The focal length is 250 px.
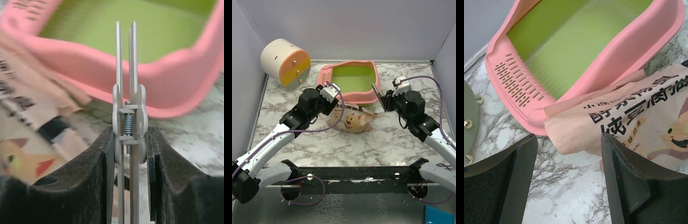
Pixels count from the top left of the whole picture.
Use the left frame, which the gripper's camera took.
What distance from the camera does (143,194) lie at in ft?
1.193

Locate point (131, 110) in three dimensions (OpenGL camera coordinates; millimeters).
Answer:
(13, 1, -167)

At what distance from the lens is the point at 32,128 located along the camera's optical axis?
0.866 ft

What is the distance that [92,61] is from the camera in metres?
0.302

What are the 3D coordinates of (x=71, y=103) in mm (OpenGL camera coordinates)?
(-51, 12, -334)

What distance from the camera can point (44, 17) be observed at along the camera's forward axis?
16.54 inches

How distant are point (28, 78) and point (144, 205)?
9.09 inches

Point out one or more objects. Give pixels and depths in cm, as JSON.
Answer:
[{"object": "grey spring clip", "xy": [133, 74], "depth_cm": 17.4}]

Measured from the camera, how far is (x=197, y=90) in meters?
0.317

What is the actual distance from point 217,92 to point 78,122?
238mm

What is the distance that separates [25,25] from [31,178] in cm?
24.5

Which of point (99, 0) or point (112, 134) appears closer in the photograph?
point (112, 134)

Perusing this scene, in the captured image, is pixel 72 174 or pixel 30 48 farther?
pixel 30 48

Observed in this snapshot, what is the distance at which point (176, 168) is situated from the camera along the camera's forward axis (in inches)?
3.34

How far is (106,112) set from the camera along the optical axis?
424 millimetres

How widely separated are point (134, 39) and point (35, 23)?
288 millimetres

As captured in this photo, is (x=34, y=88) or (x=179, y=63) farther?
(x=34, y=88)

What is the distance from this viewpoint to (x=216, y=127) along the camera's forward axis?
38.2 centimetres
